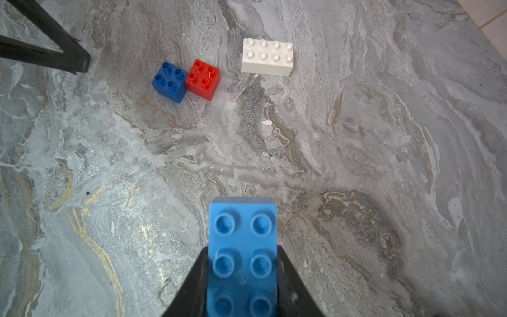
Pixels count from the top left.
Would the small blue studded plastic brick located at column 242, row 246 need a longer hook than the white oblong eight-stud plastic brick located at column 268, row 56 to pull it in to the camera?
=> No
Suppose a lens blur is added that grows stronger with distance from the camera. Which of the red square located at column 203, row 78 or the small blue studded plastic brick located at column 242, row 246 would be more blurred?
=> The red square
